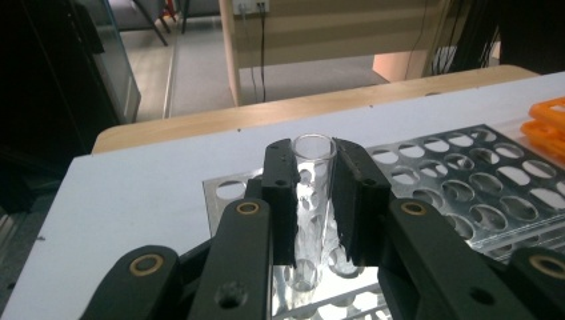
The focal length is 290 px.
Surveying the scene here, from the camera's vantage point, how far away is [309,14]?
138.7cm

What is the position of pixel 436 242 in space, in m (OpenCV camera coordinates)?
(0.033, 0.018, 0.062)

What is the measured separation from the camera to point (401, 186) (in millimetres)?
190

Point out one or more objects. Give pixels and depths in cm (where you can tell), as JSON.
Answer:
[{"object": "clear glass test tube", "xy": [311, 194]}, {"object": "shiny metal rack", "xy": [480, 200], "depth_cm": 17.8}]

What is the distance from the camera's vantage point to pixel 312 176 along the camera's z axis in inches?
3.98

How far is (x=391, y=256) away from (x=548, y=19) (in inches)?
57.09

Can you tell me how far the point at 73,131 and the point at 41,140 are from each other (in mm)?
122

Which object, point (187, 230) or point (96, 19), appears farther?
point (96, 19)

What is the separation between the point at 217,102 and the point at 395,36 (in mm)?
1151

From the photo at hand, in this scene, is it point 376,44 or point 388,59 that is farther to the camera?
point 388,59

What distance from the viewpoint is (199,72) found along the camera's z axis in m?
2.413

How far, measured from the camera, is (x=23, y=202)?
1.195m

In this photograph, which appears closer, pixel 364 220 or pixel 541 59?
pixel 364 220

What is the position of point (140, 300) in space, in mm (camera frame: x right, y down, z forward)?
(-25, 25, 51)

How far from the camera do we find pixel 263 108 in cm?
47.3

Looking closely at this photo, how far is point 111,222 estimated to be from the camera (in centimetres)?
26.8

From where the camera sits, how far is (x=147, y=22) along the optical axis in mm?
2978

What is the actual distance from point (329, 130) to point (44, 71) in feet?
3.828
